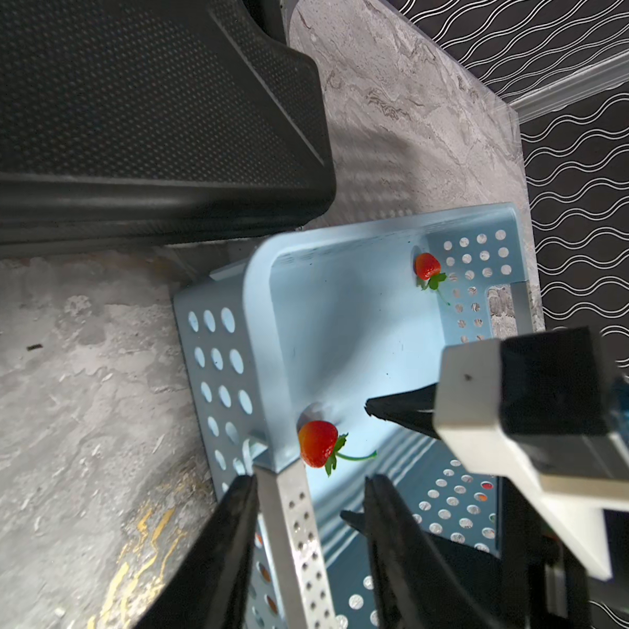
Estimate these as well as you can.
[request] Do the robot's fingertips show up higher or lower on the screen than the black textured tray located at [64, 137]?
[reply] lower
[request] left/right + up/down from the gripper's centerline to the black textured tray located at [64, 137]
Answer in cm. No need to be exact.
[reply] left: 6; up: 8
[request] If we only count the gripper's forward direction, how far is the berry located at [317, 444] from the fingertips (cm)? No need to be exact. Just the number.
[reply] 10
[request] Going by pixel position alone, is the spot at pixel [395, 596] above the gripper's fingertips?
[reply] no
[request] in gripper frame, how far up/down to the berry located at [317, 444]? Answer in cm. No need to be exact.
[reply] down: 8
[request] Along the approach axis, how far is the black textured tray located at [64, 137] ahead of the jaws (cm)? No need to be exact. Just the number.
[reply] 4
